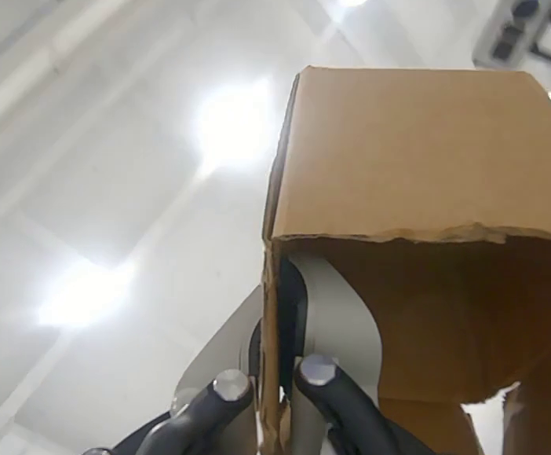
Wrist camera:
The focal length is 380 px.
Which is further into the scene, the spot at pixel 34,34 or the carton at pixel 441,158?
spot at pixel 34,34
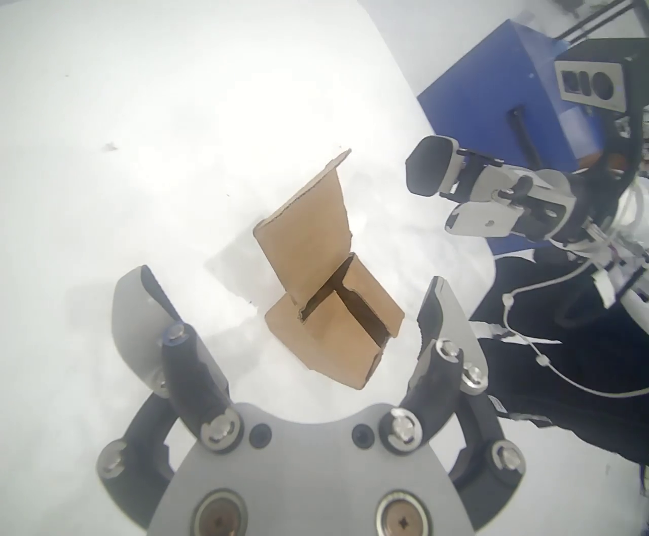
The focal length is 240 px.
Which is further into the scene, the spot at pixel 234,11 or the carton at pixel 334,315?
spot at pixel 234,11
